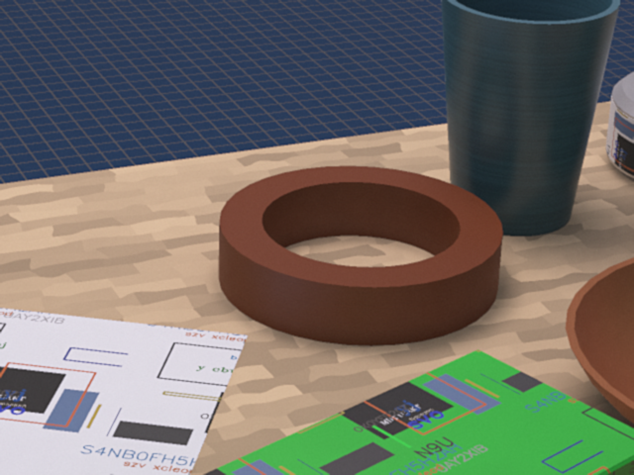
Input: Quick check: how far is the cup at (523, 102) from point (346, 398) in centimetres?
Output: 15.7 cm
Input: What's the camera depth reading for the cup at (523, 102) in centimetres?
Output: 75.1 cm
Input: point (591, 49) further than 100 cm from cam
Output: nope
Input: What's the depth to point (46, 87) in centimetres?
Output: 284.1 cm
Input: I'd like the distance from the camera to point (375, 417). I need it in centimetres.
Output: 50.7 cm
